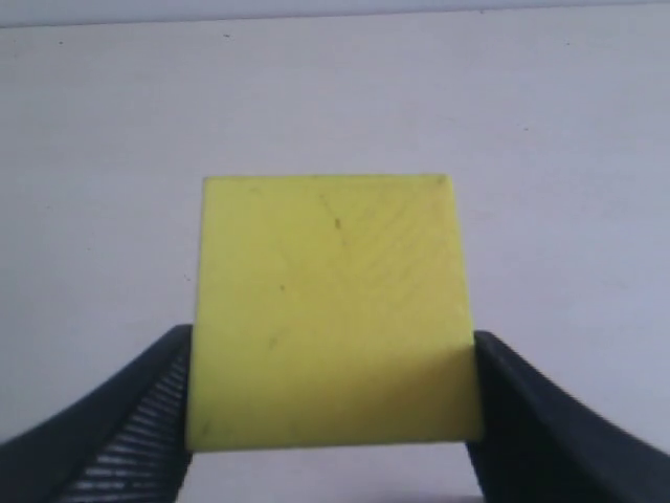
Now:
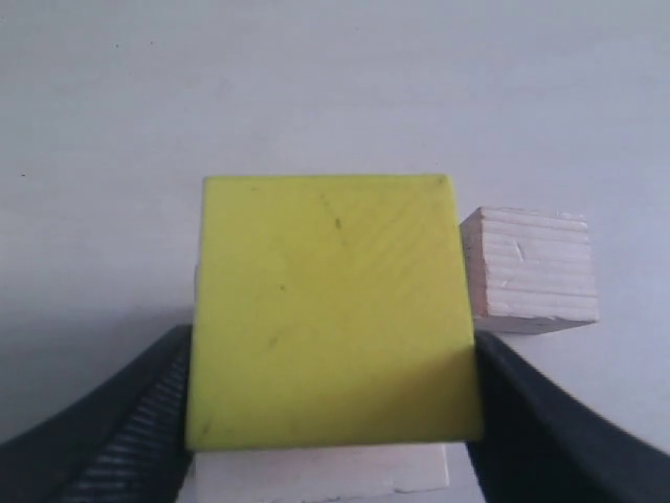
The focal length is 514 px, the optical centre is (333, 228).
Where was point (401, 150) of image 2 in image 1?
hidden
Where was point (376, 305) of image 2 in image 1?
moved
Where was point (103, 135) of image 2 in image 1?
hidden
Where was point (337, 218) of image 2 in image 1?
moved
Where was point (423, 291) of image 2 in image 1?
moved
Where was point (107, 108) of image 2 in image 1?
hidden
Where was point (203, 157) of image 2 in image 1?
hidden
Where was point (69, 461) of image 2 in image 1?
on the gripper
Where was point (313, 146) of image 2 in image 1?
hidden
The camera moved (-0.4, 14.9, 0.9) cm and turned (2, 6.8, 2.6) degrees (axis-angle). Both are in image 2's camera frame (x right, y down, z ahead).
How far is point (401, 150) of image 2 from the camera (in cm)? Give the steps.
Match in image 1: hidden, so can't triangulate
Estimated depth ≈ 29.0 cm
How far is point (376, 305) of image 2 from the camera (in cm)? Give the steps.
Match in image 1: it moved, so can't triangulate
Estimated depth ≈ 10.0 cm
